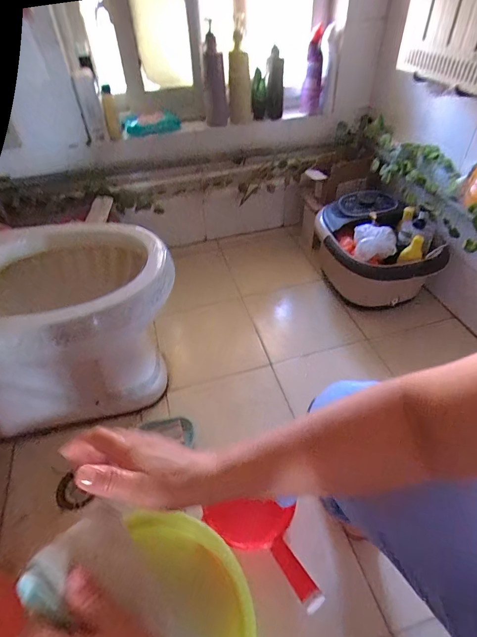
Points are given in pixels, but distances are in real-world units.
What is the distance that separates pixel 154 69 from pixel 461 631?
1536 mm

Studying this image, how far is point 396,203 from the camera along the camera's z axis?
1130 mm

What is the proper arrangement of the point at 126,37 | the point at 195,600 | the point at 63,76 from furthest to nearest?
the point at 126,37, the point at 63,76, the point at 195,600

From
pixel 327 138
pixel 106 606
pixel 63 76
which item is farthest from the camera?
pixel 327 138

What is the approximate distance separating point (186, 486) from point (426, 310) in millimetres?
1040

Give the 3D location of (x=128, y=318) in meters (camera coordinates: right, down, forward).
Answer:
(-0.209, 0.000, 0.694)

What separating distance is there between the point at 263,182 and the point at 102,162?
1.802 feet

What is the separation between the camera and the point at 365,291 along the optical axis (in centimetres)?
108.5

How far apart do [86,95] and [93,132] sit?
0.312 ft

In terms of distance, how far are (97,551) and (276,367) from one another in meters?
0.792

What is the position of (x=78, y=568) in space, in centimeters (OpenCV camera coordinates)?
(-12.0, 18.7, 27.3)

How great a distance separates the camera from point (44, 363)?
69.1 centimetres

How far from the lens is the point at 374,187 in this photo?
1.117m

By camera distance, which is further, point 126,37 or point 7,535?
point 126,37

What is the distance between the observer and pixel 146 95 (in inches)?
48.03

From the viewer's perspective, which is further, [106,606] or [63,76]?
[63,76]

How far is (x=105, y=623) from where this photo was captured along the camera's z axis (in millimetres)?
255

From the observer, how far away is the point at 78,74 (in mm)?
1055

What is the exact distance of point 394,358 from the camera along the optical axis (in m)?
1.051

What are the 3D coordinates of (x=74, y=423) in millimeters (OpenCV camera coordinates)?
(-405, 259, 898)

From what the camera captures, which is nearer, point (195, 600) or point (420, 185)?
point (195, 600)

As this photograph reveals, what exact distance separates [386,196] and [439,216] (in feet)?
0.670

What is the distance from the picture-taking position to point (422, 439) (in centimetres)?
29.8
